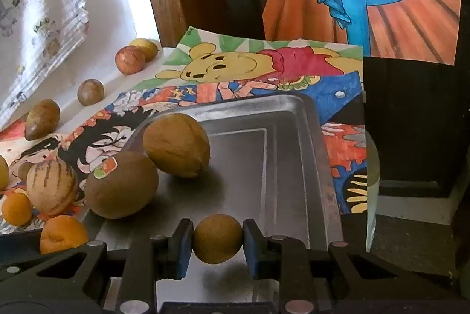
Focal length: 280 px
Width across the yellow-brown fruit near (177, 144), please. In reality, the yellow-brown fruit near (177, 144) is 4.8 cm wide.
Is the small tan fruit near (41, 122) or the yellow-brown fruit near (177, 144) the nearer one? Depth-wise, of the small tan fruit near (41, 122) and the yellow-brown fruit near (177, 144), the nearer is the yellow-brown fruit.
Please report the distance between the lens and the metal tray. The camera is separated from the metal tray by 22.7 cm.
